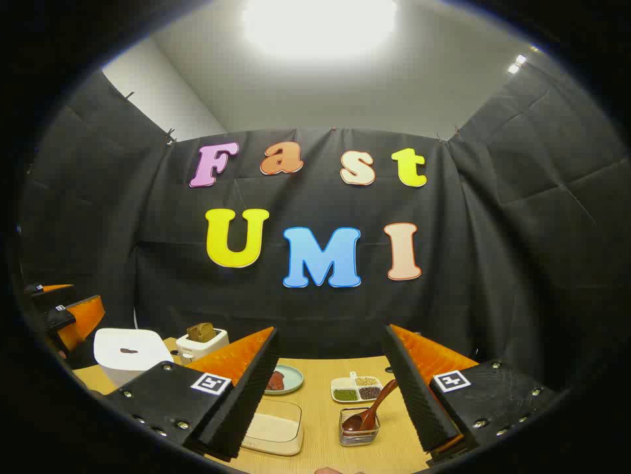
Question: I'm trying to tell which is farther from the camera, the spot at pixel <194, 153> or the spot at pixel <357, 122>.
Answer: the spot at pixel <357, 122>

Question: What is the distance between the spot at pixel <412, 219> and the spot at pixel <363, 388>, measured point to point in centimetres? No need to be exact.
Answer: 89 centimeters

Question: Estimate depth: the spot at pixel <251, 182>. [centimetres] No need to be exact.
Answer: 105 centimeters

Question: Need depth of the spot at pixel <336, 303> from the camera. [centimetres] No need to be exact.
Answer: 90 centimeters

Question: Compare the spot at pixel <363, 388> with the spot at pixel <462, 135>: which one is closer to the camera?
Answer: the spot at pixel <363, 388>

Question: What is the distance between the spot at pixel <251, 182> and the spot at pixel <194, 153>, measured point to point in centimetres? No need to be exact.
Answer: 52 centimeters

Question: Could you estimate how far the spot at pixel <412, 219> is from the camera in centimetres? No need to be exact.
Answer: 99 centimeters

